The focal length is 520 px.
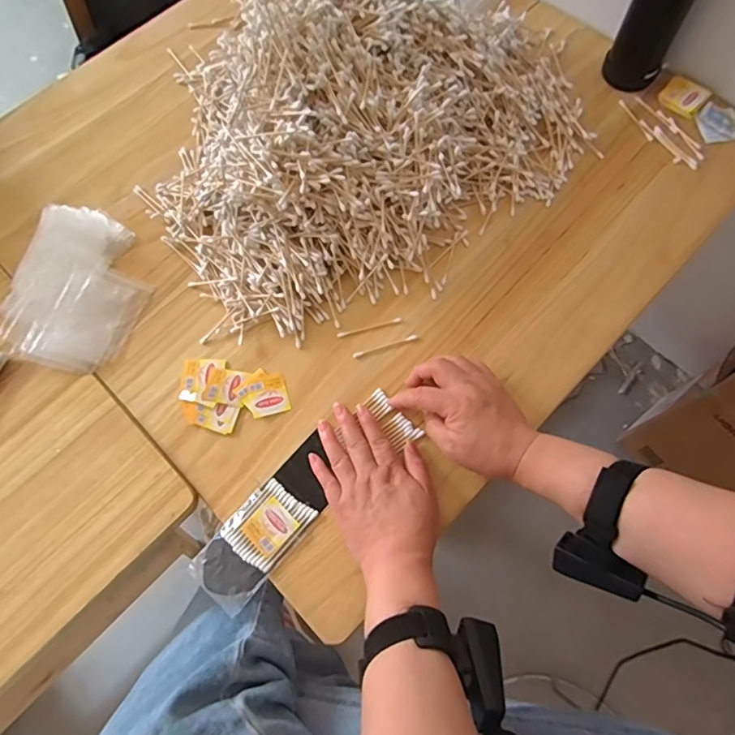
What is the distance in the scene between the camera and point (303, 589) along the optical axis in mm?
475

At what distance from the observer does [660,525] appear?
380 millimetres

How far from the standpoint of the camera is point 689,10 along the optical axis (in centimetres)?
60.2

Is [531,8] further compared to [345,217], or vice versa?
[531,8]

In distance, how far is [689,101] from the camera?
64.3cm

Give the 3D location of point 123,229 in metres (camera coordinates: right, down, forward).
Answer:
(-0.291, -0.164, 0.616)

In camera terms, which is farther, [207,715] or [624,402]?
[624,402]

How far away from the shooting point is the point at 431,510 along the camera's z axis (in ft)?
1.50

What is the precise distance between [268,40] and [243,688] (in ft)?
2.00

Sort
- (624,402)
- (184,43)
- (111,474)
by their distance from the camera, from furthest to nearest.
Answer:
(624,402) → (184,43) → (111,474)

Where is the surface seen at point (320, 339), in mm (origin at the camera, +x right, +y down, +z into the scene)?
(-51, -30, 561)

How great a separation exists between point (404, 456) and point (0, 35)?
1.89 meters

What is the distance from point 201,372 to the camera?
55.0cm

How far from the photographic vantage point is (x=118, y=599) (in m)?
0.88

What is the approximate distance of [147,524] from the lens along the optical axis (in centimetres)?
49.9

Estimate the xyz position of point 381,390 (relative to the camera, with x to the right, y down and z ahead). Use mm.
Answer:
(15, 24, 536)

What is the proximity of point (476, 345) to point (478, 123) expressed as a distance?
0.903 ft

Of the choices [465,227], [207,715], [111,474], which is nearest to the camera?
[207,715]

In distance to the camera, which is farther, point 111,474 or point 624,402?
point 624,402

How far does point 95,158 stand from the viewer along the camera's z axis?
662 millimetres

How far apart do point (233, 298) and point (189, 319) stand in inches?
2.22

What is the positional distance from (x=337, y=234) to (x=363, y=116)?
0.13 m

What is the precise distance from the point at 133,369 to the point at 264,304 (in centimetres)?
15.9
